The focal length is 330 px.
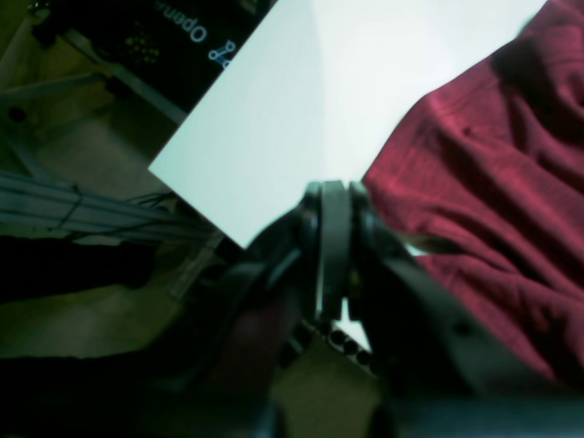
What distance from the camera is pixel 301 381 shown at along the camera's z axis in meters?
0.954

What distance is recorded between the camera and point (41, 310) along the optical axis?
1.249 meters

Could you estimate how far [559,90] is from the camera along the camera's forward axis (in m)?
0.202

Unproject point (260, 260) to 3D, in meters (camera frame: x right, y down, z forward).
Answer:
(-0.008, 0.010, 0.084)

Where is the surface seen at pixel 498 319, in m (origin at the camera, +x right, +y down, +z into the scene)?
(0.131, 0.064, 0.196)

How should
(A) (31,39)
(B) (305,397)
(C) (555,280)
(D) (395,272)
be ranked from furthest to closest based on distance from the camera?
(A) (31,39), (B) (305,397), (C) (555,280), (D) (395,272)

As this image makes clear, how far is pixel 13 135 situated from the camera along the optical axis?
4.400 feet

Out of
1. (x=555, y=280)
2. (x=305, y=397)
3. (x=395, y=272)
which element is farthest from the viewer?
(x=305, y=397)

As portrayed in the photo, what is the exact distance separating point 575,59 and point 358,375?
90.1 cm

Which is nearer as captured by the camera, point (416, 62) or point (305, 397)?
point (416, 62)

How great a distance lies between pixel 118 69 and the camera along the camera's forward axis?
838mm

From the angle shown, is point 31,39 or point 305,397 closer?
point 305,397

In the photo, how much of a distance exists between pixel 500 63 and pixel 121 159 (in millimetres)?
1272

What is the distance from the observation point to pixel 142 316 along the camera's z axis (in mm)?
1139

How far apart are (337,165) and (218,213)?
0.096 m

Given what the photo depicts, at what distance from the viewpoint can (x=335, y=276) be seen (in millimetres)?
99

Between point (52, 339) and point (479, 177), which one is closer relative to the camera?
point (479, 177)

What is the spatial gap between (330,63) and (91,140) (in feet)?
4.276

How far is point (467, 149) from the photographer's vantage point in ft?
0.684

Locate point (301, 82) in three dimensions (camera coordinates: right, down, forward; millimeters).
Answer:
(8, -105, 256)

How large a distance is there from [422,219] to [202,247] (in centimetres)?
95.5

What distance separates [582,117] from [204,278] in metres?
1.023

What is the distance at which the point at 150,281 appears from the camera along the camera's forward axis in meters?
1.152
